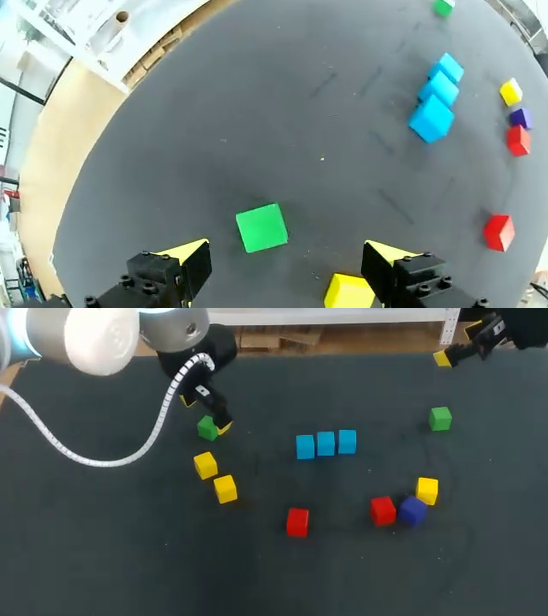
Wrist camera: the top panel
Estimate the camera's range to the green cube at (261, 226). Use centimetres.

approximately 14.4 centimetres

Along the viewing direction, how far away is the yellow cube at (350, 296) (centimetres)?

approximately 13.1 centimetres

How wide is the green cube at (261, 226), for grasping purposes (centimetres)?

approximately 3.3 centimetres

